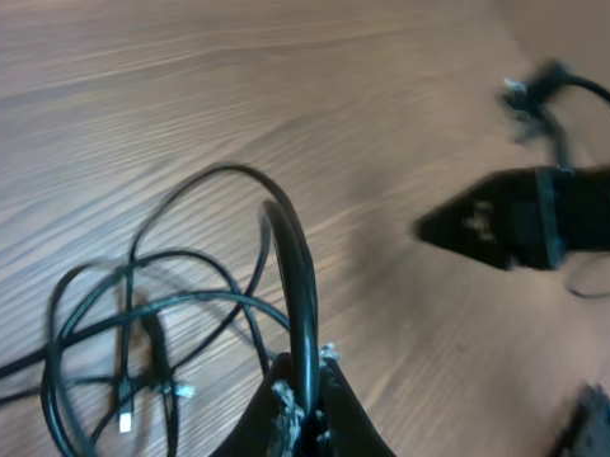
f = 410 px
**Guess how far the point at (x=393, y=351) is from the lens. Give it in inches.**
16.7

**I'm checking: the point at (x=216, y=362) further than 9in from the camera? (yes/no)**
Yes.

**What's the distance to the point at (x=568, y=196) from the camera position, in inches?**
10.2

**The point at (x=493, y=140) — depth, in inches?**
25.4

**the depth at the point at (x=84, y=362), in inches?**
11.7

**Given 30in, is the point at (x=219, y=187) nearer the camera than that? (yes/no)**
Yes.

